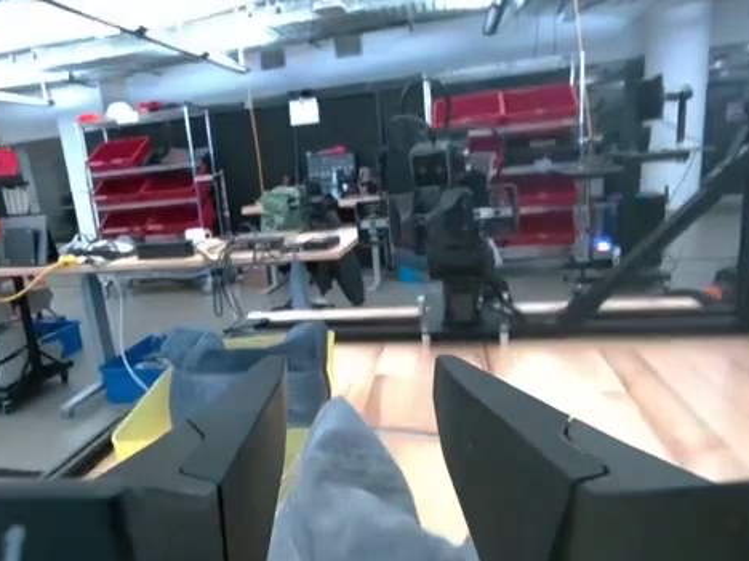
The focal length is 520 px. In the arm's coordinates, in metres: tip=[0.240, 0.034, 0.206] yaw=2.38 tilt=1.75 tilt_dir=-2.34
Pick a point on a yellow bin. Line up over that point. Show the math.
Yellow bin: at (143, 425)
Where the gripper would land: below the image
Gap right in the image ≈ -0.177 m
Gap up in the image ≈ 0.330 m
Image right, in the arm's axes = (cos(yaw), sin(yaw)) = (cos(2.38), sin(2.38)) = (-0.724, 0.690)
Image up, in the arm's axes = (-sin(yaw), cos(yaw)) = (-0.690, -0.724)
Move = gap right * image right + gap up * image up = -0.177 * (-0.724, 0.690) + 0.330 * (-0.690, -0.724) = (-0.100, -0.361) m
New position = tip + move = (0.240, 0.034) + (-0.100, -0.361) = (0.140, -0.327) m
Distance to move = sqrt((-0.100)^2 + (-0.361)^2) = 0.375 m
Lined up to begin with (within 0.02 m)? 0.375 >= 0.02, so no
